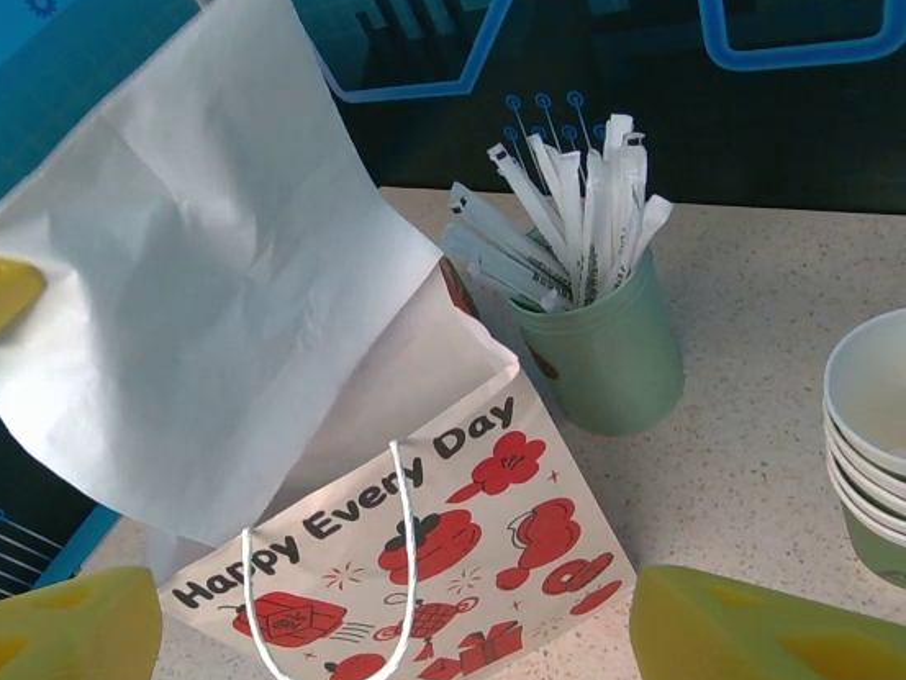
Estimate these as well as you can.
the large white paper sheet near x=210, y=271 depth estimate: 10.0 inches
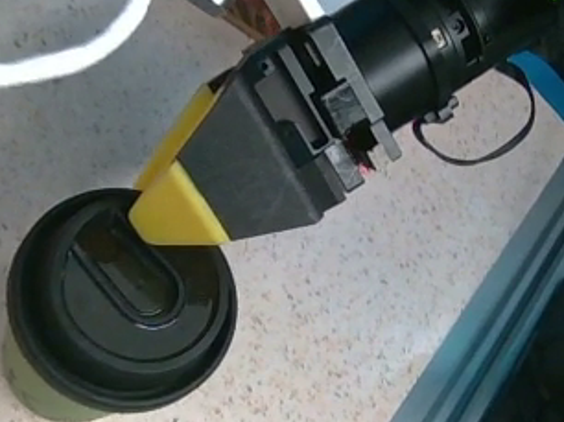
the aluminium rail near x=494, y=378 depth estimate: 19.8 inches
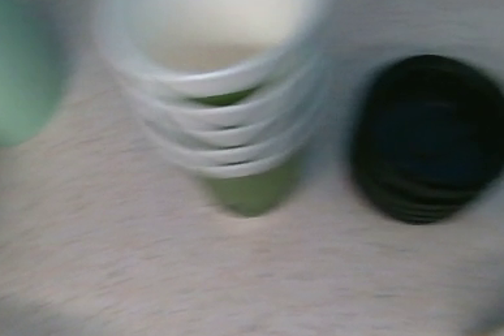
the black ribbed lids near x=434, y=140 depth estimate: 11.8 inches
